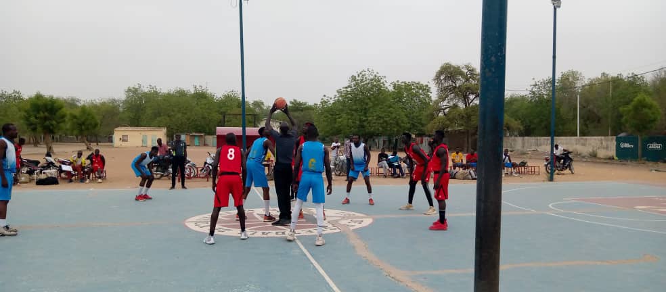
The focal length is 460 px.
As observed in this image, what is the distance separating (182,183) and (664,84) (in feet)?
119

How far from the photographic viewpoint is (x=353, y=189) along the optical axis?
16.2 meters

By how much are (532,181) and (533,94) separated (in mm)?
43189

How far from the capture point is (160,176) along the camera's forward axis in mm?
19188

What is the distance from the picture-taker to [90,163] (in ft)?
61.7

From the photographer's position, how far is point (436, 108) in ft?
155

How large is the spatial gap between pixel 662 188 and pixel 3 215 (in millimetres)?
19672

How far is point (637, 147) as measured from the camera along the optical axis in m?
33.3

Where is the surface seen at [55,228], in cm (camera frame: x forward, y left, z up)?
(866, 520, -154)

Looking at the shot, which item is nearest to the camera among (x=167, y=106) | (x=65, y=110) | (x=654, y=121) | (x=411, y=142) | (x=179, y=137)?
(x=411, y=142)

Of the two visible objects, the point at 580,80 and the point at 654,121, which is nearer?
the point at 654,121

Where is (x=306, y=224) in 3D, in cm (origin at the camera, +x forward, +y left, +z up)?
(923, 52, -158)

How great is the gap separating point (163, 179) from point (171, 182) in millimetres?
2586

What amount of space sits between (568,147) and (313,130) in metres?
38.8

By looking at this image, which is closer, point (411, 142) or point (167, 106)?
point (411, 142)

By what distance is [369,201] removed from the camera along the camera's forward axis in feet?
41.4

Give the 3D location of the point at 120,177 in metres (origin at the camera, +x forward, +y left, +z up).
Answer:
(20.25, 9.35, -1.38)

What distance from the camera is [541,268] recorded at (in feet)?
20.3

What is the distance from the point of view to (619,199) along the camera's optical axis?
13.7 metres

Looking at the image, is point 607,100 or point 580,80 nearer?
point 607,100

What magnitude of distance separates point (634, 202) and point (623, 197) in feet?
4.28

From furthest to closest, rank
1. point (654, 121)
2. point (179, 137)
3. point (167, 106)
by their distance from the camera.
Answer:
point (167, 106), point (654, 121), point (179, 137)

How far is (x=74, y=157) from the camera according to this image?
18.7m
